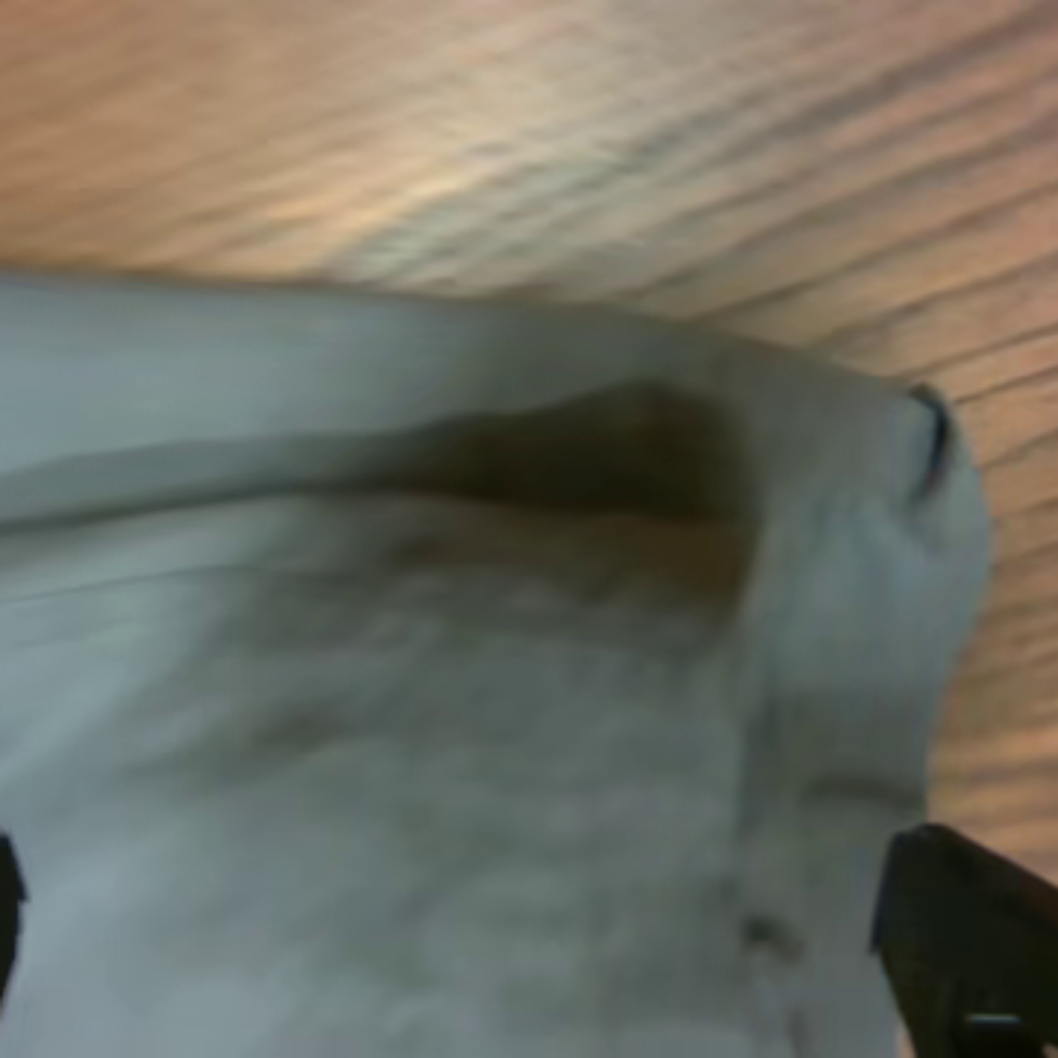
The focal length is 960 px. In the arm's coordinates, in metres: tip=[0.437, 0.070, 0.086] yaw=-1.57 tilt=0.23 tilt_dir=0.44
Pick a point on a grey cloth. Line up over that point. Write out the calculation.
Grey cloth: at (407, 615)
Going straight down, the gripper lands at: (496, 610)
Error right in the picture ≈ -0.017 m
Error up in the picture ≈ -0.002 m
Picture right, in the arm's axes = (cos(yaw), sin(yaw)) = (cos(-1.57), sin(-1.57)) = (0.001, -1.000)
Picture up, in the arm's axes = (-sin(yaw), cos(yaw)) = (1.000, 0.001)
Move = error right × picture right + error up × picture up = -0.017 × (0.001, -1.000) + (-0.002) × (1.000, 0.001) = (-0.002, 0.017) m
Goal = tip + move = (0.437, 0.070) + (-0.002, 0.017) = (0.435, 0.087) m
Distance to move = √((-0.002)² + 0.017²) = 0.017 m
Lined up to begin with (within 0.02 m)? 0.017 < 0.02, so yes
